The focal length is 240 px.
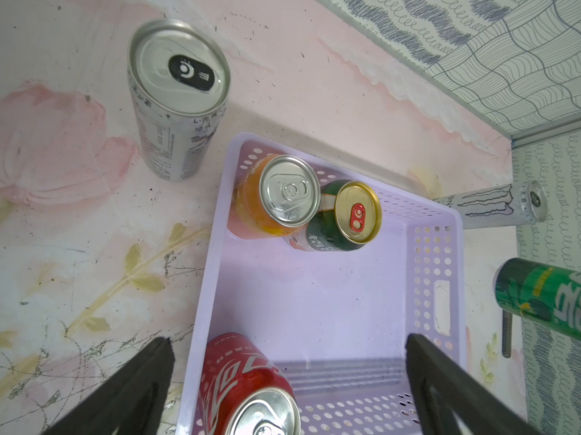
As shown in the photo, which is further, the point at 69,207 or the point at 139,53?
the point at 69,207

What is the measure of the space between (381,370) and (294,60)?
44.2 centimetres

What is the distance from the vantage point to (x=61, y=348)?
0.208 meters

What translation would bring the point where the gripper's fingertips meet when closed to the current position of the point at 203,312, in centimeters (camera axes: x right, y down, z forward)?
(-6.5, 1.9, 9.0)

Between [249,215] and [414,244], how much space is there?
314mm

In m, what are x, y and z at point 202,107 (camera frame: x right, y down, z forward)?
(-0.052, -0.061, 0.142)

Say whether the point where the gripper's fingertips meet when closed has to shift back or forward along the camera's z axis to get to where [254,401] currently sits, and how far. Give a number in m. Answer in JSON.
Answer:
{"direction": "forward", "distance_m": 0.068}

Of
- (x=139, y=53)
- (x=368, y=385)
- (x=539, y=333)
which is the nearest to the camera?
(x=139, y=53)

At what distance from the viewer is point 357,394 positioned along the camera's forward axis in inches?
12.78

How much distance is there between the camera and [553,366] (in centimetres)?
56.6

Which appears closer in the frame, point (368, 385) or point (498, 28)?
point (368, 385)

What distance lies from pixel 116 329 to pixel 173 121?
0.196m

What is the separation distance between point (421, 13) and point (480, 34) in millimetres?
122

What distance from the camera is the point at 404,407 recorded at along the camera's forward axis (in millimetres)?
314

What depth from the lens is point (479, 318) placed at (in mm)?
493

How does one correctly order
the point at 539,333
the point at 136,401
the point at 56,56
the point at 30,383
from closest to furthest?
the point at 136,401
the point at 30,383
the point at 56,56
the point at 539,333

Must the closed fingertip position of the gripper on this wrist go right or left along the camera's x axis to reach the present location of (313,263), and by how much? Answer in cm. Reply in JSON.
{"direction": "right", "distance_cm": 3.1}

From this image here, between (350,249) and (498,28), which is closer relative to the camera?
(350,249)

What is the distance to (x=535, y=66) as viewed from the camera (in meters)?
0.489

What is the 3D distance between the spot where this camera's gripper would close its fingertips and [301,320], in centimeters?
22.6

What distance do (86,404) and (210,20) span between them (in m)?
0.371

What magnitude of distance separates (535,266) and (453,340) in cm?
12.8

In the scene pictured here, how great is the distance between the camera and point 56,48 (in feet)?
0.746

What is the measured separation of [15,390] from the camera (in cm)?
19.3

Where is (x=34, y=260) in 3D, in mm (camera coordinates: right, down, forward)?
(-217, 34, 206)

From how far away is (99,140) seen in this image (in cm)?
23.6

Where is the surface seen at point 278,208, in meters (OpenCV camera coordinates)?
(-0.010, -0.007, 0.188)
